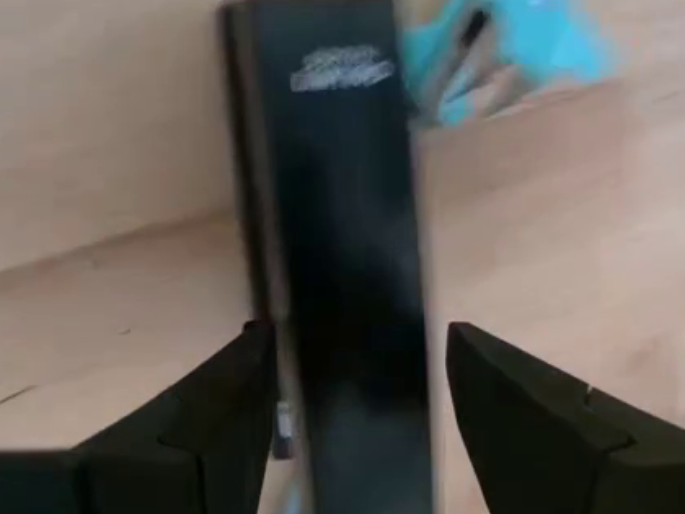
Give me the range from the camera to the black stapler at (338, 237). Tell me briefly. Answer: Somewhere near 3.9 in.
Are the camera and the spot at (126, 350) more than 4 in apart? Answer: Yes
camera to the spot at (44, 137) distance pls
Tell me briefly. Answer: Depth: 4.4 in.
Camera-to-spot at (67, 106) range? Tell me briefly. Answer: Roughly 4.4 in.
